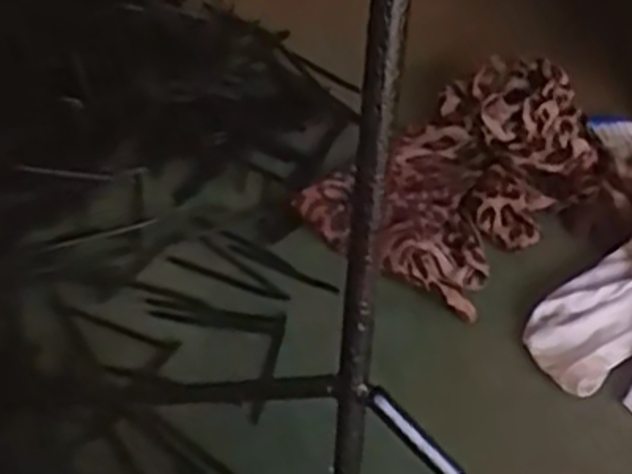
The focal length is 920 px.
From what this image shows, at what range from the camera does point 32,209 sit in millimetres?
733

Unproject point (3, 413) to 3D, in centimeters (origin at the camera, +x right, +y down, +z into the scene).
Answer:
(-19.7, 11.2, 58.7)

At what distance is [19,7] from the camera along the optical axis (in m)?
0.911

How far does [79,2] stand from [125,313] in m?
0.422

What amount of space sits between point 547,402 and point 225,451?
220 millimetres

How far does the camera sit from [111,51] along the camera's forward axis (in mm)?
959

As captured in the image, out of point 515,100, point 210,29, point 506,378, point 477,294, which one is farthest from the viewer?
point 210,29

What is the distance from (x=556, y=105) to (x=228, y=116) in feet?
0.974

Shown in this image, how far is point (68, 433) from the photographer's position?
23.07 inches

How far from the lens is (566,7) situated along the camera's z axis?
0.977 m

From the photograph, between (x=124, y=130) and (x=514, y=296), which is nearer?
(x=514, y=296)

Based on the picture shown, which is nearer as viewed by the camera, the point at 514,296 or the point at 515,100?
the point at 514,296

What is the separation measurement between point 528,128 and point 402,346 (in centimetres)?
23.8

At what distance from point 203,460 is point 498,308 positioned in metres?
0.257

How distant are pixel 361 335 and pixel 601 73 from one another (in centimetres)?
84.9

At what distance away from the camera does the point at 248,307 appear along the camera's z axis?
0.691m

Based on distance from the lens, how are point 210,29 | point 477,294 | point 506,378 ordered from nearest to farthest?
point 506,378 < point 477,294 < point 210,29

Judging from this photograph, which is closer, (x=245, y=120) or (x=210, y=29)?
(x=245, y=120)

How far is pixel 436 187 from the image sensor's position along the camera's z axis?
757 mm

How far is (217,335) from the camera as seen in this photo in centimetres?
68.0

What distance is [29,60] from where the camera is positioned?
0.927 metres

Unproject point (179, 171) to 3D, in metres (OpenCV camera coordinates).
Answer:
(-0.116, -0.056, 0.791)

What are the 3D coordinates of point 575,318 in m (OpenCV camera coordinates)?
(0.190, 0.060, 0.659)
